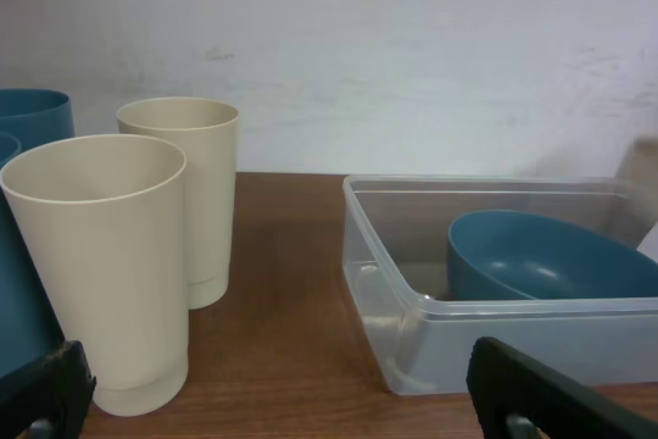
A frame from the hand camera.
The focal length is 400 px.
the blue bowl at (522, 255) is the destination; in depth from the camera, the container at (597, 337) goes farther
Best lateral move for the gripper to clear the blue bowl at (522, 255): left.
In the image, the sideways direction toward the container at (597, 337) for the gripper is right.
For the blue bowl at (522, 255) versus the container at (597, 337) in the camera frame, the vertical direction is up.
